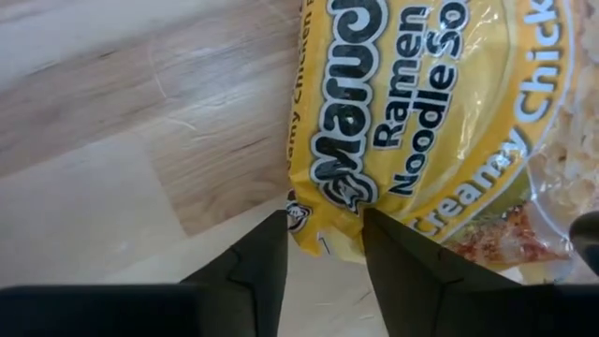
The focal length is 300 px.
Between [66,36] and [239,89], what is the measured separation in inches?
2.29

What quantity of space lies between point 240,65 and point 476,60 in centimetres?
8.0

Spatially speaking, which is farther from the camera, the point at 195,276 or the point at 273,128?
the point at 273,128

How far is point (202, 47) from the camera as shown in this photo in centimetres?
11.0

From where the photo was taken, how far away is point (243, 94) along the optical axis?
0.114 m

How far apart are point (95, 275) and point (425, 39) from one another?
132mm

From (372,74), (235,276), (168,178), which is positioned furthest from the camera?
(168,178)

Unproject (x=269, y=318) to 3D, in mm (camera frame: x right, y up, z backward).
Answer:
(-8, -34, -71)

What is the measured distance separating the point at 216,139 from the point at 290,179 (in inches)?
1.34

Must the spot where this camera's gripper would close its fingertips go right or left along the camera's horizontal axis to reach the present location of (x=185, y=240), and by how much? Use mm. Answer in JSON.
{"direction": "left", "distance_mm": 53}

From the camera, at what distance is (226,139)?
113 millimetres

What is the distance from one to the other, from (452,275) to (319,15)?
3.05 inches

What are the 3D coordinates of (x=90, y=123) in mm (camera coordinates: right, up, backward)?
(-72, 16, -103)

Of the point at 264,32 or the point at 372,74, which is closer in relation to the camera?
the point at 372,74

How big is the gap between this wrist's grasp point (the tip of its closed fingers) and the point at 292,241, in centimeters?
1.9

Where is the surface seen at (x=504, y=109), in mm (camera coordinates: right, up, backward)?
(66, 20, -97)

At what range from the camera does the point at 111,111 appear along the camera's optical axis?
0.104 m

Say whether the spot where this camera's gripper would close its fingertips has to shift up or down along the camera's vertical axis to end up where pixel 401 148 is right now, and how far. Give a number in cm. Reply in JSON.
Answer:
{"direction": "up", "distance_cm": 2.6}

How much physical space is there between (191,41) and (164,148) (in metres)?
0.040

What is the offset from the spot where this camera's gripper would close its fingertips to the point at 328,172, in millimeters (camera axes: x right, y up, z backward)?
(-1, 19, 13)

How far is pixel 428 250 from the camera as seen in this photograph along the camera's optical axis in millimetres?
73

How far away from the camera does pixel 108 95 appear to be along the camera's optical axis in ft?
0.339

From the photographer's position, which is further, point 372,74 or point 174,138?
point 174,138

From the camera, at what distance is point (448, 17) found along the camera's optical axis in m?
0.088

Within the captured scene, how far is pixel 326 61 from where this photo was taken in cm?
9.0

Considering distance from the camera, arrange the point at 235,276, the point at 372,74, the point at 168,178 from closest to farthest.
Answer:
the point at 235,276 < the point at 372,74 < the point at 168,178

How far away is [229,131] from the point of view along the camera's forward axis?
0.113m
